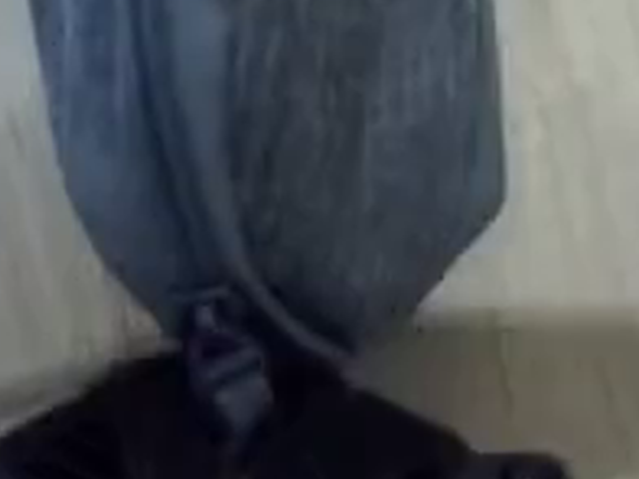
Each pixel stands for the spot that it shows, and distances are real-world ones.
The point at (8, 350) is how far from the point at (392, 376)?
The distance of the point at (392, 376) from the point at (8, 350) is about 7.9cm.

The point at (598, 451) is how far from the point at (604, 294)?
The distance of the point at (604, 294) from the point at (598, 451) is about 3.1cm.

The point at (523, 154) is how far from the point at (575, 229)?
The distance of the point at (575, 229) from the point at (523, 154) is about 1.8cm.

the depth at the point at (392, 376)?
The camera sees the point at (392, 376) at a depth of 23.9cm.

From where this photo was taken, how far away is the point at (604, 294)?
The point at (604, 294) is at a depth of 23.8cm.

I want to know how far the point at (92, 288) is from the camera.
In this image, the depth of the point at (92, 288) is roughly 24.0cm.

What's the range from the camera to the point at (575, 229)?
Looking through the camera, the point at (575, 229) is about 23.8cm away.

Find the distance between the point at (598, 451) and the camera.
The distance from the camera to the point at (598, 451) is 23.8cm.

